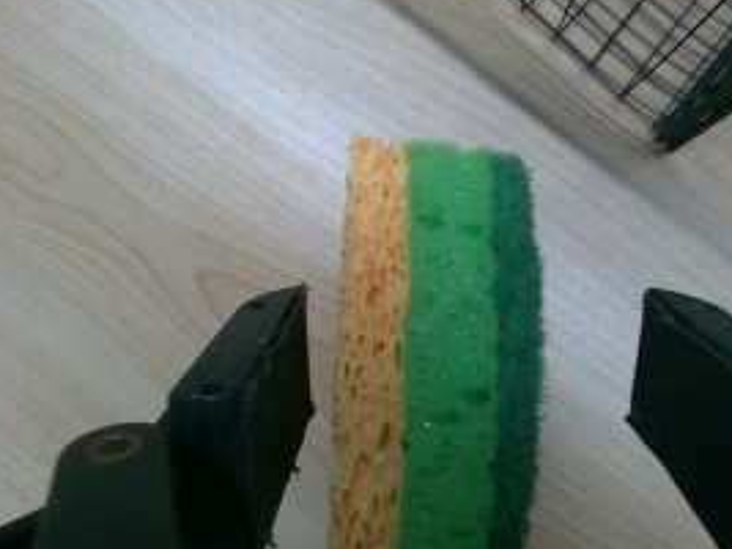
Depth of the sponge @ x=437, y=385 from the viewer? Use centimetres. About 7.7 centimetres.
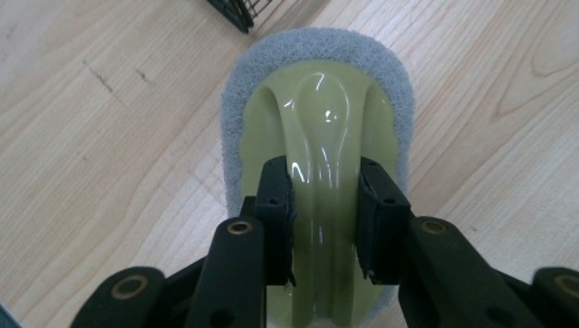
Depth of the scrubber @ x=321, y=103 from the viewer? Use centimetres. About 8.9 centimetres.
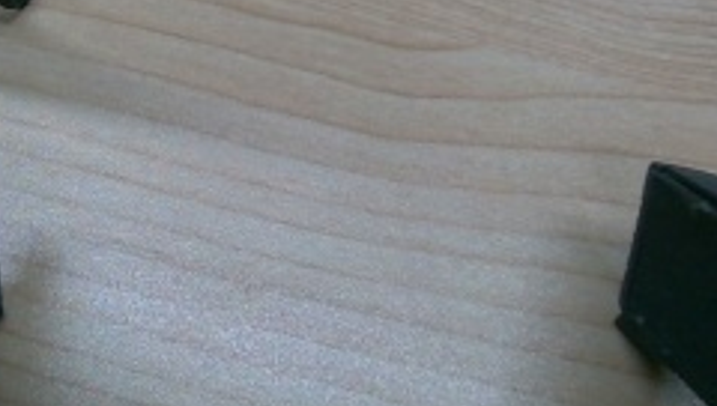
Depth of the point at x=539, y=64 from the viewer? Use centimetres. About 12.0 centimetres.
